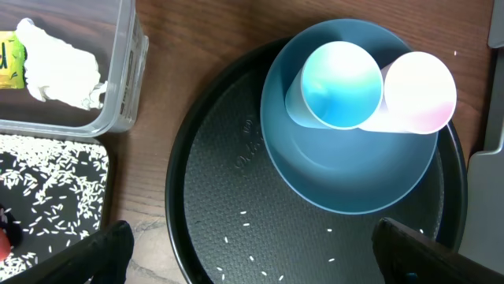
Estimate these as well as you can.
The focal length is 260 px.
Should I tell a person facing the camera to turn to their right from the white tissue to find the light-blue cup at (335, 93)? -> no
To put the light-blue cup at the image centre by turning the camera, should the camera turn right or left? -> right
